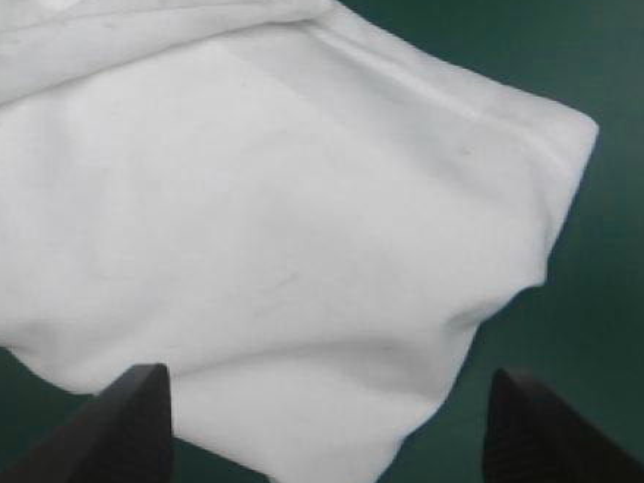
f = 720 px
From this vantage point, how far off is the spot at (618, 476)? approx. 8.6 cm
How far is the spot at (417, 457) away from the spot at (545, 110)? approx. 11.9 cm
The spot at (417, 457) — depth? approx. 24.2 cm
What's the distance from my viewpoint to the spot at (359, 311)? approx. 23.6 cm
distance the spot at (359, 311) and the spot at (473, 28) approx. 9.7 cm
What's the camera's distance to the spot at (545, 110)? approx. 22.0 cm
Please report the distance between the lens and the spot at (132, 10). approx. 25.8 cm
